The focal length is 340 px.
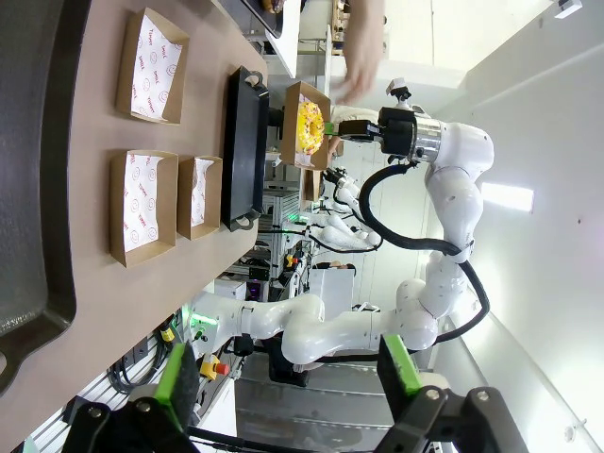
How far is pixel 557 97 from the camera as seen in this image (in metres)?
2.027

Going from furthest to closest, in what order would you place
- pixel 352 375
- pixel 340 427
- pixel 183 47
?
pixel 352 375 > pixel 340 427 > pixel 183 47

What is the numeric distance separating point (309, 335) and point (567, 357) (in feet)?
7.040

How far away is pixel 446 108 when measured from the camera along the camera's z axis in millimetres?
4498

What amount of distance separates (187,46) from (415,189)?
448.2cm

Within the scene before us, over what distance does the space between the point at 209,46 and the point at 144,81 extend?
0.840ft

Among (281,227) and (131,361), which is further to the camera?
(281,227)

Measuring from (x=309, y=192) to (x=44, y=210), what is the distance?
237.7cm

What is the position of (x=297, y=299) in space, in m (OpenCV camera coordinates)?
(0.005, 0.205, 1.043)

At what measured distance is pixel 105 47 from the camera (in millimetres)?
322

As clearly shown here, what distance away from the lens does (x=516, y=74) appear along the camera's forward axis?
2627mm

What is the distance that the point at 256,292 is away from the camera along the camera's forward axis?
290.9cm

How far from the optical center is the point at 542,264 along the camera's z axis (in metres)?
2.270

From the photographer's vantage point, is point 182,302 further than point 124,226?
Yes

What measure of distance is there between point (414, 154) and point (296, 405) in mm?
3992

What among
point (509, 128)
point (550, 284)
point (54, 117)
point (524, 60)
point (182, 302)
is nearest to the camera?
point (54, 117)

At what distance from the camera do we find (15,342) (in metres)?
0.228

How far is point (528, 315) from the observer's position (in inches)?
93.72

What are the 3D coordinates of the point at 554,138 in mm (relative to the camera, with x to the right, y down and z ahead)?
(2080, -765, 2127)

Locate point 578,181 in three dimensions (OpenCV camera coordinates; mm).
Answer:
(2028, -370, 1836)

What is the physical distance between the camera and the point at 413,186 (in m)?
4.535

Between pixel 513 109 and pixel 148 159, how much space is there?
347.8 centimetres

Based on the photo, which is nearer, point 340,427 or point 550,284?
point 550,284
